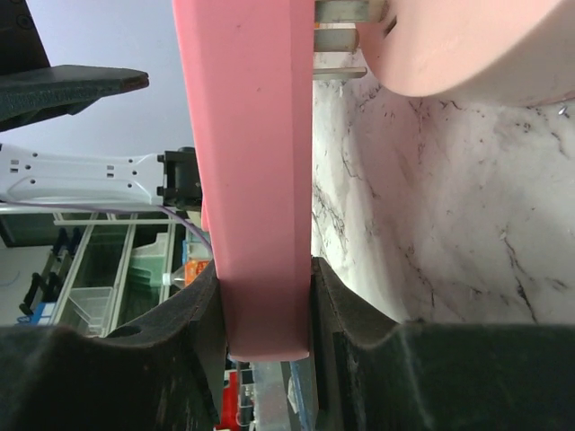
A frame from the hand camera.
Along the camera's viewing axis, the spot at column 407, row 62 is 7.9cm out.
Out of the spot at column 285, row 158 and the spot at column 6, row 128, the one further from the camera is the spot at column 6, row 128.
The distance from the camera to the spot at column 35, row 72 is 14.1cm.
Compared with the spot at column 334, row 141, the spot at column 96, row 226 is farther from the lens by 259.5cm.
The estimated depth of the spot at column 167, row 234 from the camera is 284.0cm.
